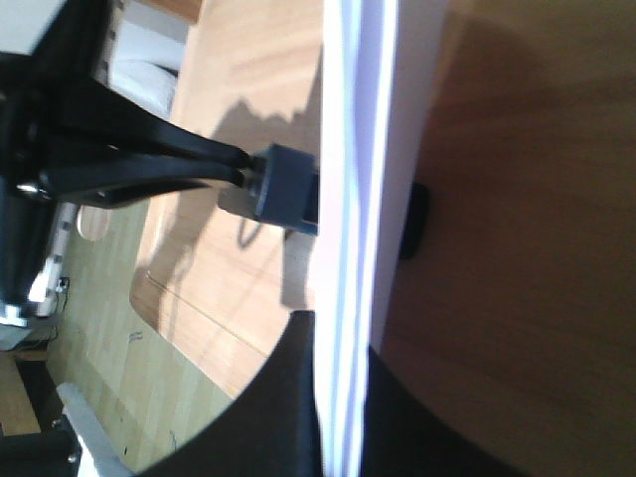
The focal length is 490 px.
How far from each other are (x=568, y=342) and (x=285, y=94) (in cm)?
24.1

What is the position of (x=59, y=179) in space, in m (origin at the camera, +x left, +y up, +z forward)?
(0.101, 0.016, 0.192)

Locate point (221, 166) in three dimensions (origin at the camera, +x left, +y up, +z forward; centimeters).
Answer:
(4.0, 2.2, 20.0)

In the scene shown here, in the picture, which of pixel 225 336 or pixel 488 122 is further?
pixel 225 336

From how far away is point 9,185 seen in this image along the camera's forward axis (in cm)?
19.2

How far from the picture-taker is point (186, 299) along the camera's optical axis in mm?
406

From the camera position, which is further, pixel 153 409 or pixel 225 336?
pixel 153 409

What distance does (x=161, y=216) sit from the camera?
0.474 meters

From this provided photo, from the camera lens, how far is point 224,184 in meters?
0.211

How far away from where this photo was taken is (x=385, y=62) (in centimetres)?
10.1

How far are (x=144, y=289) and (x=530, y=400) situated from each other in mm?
380

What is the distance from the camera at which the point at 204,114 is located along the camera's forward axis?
17.28 inches

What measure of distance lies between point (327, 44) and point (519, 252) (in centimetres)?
13.4

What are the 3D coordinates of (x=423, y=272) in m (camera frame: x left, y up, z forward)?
(-0.049, -0.024, 0.229)

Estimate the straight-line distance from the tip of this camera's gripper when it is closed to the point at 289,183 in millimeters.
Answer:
84

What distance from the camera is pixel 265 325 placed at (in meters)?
0.317

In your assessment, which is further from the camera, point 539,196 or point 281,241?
point 281,241

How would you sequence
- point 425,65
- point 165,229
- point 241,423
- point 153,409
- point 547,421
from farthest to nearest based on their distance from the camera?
point 153,409, point 165,229, point 547,421, point 425,65, point 241,423

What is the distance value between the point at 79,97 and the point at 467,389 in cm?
19.4

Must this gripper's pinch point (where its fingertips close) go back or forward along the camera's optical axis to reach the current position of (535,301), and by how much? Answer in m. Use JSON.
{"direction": "forward", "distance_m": 0.066}

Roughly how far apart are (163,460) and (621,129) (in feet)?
0.585

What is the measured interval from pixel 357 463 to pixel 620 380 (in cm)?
13.7

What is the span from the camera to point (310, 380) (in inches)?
3.39

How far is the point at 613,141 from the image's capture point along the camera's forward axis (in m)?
0.174

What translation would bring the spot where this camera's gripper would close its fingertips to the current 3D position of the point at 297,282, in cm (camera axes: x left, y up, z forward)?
(1.3, -0.7, 17.7)

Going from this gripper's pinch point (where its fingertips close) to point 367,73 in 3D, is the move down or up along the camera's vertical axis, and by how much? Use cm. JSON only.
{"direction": "up", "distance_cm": 6.0}

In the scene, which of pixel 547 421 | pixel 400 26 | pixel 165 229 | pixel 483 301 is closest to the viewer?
pixel 400 26
